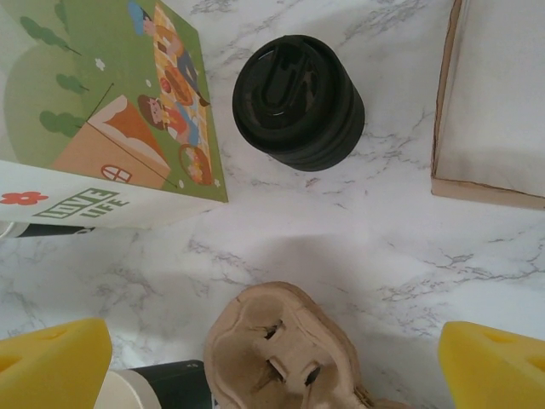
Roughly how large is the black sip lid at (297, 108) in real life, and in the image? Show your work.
True span ~ 10.6 cm
Edge pixels: (259, 49), (333, 164)
Span in the image = sqrt((333 - 259)**2 + (164 - 49)**2) = 137 px
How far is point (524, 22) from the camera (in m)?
0.22
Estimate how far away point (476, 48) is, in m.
0.23
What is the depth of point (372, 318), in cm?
26.4
